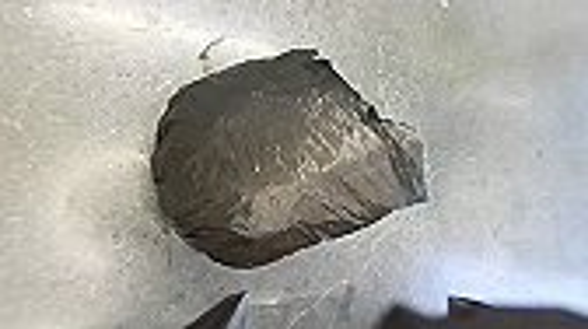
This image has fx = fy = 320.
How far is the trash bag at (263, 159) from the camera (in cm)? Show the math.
Physical size ≈ 26.8 cm
Opposite edges: (157, 198), (374, 119)
Apparent size = √((374 − 157)² + (198 − 119)²) = 231 px
Distance from the camera = focal length × physical size ÷ apparent size = 320 × 26.8 ÷ 231 = 37.1 cm
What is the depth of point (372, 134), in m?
0.341
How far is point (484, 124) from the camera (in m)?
0.934
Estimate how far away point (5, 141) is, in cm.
43.5
